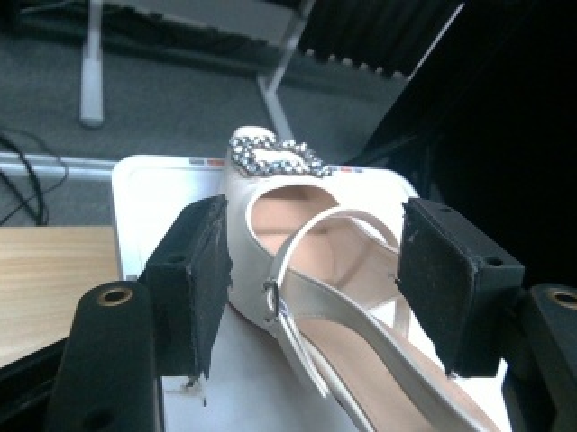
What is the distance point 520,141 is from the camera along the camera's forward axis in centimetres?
107.6

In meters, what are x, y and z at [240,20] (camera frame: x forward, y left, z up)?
(1.524, 0.188, 0.766)

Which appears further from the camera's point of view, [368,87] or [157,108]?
[368,87]

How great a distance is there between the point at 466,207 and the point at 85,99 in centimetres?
127.0

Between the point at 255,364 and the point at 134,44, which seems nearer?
the point at 255,364

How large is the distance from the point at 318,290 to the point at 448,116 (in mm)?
1307

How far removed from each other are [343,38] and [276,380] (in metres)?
2.173

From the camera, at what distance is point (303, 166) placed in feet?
0.732

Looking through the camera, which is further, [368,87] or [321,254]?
[368,87]

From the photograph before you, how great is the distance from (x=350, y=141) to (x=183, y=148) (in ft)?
2.607

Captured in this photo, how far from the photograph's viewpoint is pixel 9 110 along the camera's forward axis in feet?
3.794

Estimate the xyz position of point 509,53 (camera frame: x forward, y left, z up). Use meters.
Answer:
(1.127, -0.631, 0.467)

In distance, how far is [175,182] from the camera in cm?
23.5

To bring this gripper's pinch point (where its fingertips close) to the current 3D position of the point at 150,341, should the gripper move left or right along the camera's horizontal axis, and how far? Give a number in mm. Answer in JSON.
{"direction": "left", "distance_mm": 27}

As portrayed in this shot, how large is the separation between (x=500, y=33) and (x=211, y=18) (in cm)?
99.7

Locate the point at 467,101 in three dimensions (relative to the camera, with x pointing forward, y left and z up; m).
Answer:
(1.236, -0.562, 0.359)

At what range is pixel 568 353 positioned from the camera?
0.056 meters

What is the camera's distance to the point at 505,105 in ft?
3.683

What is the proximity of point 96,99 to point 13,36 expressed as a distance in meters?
0.429

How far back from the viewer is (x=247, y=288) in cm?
18.0

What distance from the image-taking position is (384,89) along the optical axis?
2.341 meters

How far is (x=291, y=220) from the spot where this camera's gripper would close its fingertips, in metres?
0.107

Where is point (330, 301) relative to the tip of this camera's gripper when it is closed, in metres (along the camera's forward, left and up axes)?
(0.027, -0.008, -0.023)

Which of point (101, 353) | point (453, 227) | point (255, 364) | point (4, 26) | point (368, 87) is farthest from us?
point (368, 87)

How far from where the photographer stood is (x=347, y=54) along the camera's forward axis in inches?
85.58

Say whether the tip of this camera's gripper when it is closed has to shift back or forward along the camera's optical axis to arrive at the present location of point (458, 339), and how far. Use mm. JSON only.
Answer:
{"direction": "back", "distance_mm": 36}

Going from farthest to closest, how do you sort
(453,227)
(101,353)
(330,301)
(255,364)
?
1. (255,364)
2. (330,301)
3. (453,227)
4. (101,353)
